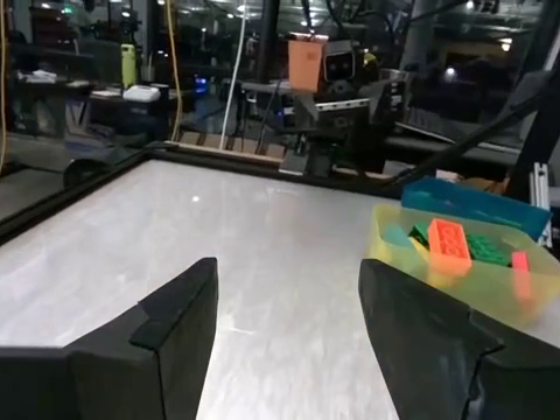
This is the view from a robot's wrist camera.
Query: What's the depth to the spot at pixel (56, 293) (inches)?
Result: 13.5 in
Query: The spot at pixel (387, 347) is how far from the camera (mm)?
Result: 89 mm
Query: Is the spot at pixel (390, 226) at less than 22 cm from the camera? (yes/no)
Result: No
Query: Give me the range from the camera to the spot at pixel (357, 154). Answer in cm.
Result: 106.4 cm
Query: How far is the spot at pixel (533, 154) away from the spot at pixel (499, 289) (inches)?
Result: 15.6 in
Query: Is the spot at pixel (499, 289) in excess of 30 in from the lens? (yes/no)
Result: No
